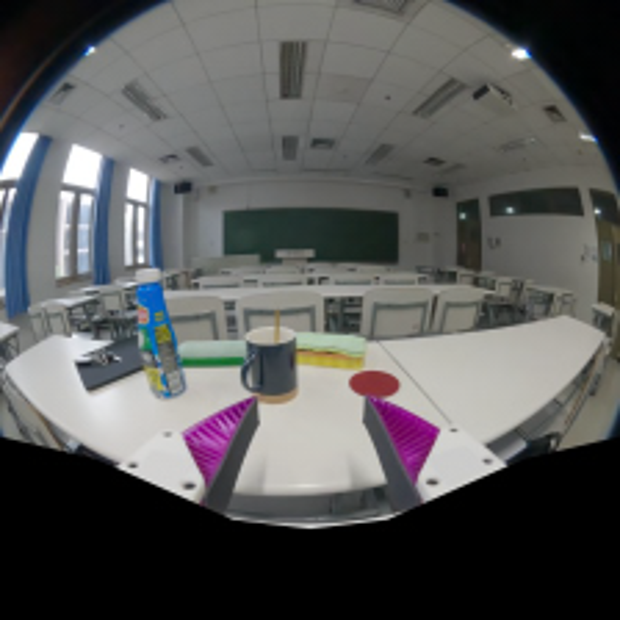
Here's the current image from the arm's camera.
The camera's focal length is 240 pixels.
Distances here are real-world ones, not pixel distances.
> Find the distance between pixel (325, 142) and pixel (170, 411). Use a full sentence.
The real-world distance between pixel (325, 142) and pixel (170, 411) is approximately 4.71 metres.
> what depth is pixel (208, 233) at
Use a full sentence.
The camera sees pixel (208, 233) at a depth of 5.90 metres.
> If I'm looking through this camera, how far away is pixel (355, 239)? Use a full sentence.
Along the camera's viewing axis, pixel (355, 239) is 6.42 metres out.
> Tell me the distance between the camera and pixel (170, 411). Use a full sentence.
From the viewpoint of this photo, pixel (170, 411) is 0.29 metres away.
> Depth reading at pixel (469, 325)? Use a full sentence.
In this image, the depth of pixel (469, 325) is roughly 1.41 metres.
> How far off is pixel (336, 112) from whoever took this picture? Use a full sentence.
The camera is separated from pixel (336, 112) by 2.59 metres.
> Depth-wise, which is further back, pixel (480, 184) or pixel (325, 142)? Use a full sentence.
Between pixel (480, 184) and pixel (325, 142), the greater distance from the camera belongs to pixel (480, 184).
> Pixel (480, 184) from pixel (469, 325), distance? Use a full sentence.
The actual distance between pixel (480, 184) and pixel (469, 325) is close to 5.62 metres.
